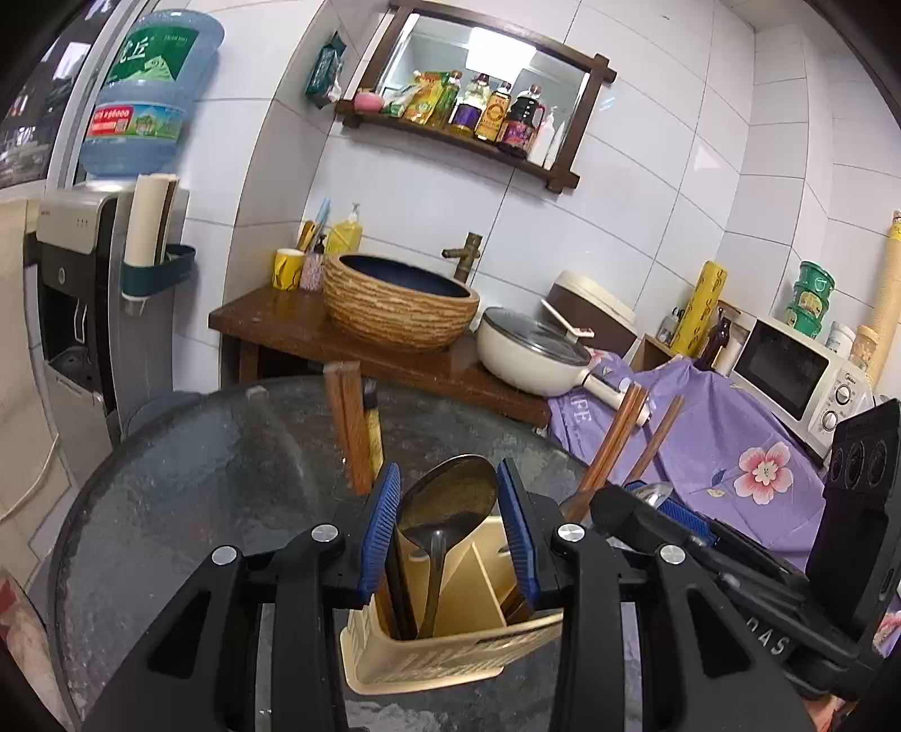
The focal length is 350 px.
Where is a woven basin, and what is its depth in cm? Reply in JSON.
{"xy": [395, 303], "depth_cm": 66.6}
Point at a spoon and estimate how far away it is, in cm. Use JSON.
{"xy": [451, 499], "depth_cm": 11.9}
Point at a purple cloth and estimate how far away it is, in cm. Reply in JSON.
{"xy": [721, 428], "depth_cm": 71.2}
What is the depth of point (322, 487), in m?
0.358
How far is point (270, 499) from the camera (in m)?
0.313
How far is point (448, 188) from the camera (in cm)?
95.4
